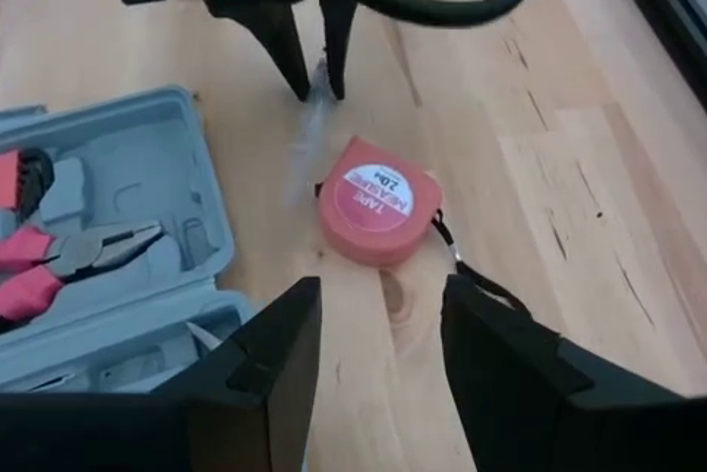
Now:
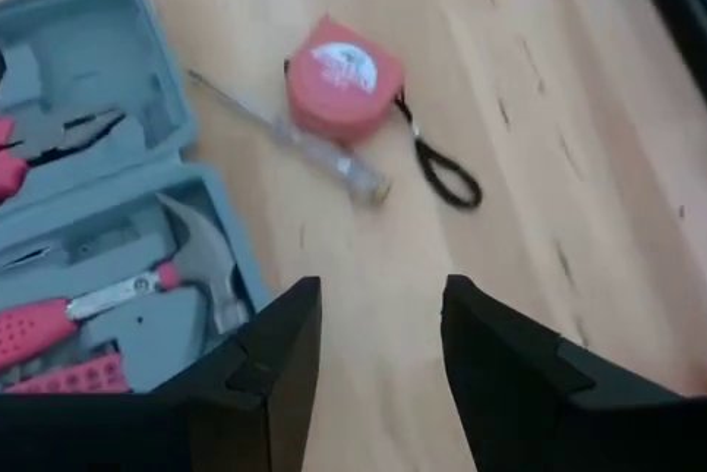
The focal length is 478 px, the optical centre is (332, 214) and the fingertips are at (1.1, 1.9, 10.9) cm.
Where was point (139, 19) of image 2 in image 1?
[187, 134]
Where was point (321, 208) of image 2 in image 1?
[356, 342]
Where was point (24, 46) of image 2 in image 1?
[74, 159]
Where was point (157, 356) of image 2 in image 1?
out of view
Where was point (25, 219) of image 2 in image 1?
[50, 343]
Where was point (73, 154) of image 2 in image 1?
[108, 273]
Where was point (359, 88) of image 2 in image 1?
[395, 211]
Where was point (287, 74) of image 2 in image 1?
[319, 198]
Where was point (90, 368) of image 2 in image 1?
out of view
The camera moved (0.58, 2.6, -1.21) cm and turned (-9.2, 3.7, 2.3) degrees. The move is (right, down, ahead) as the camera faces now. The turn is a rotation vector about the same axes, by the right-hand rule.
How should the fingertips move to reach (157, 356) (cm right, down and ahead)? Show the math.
Same point in image 1: out of view, so can't triangulate
Estimated depth ≈ 20.5 cm
Right of the camera = (x - centre x) · depth / focal length = (157 - 332) · 20.5 / 478 = -7.5 cm
Down from the camera = (y - centre y) · depth / focal length = (356 - 214) · 20.5 / 478 = 6.1 cm
From the fingertips = (right, down, depth) - fingertips = (-7.5, 6.1, 20.5) - (1.1, 1.9, 10.9) = (-8.6, 4.2, 9.6) cm
Between the fingers? no
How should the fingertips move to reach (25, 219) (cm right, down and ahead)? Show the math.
Same point in image 1: (50, 343)
Lens distortion: small
Corrected for the turn = (50, 343) rotated by (9.2, -3.7, -2.3) degrees = (21, 279)
Disparity in y = 279 - 219 = 60 px
Pixels from centre = 279 - 214 = 65 px
Depth = (focal length · move down - pixels from centre · move ahead) / disparity = (478 · 2.6 - 65 · (-1.21)) / 60 = (1242.8 - (-78.65)) / 60 = 1321.45 / 60 = 22.0 cm
Right of the camera ≈ -14.3 cm
Down from the camera ≈ 0.2 cm
From the fingertips = (right, down, depth) - fingertips = (-14.3, 0.2, 22.0) - (1.1, 1.9, 10.9) = (-15.4, -1.7, 11.1) cm
Between the fingers? no
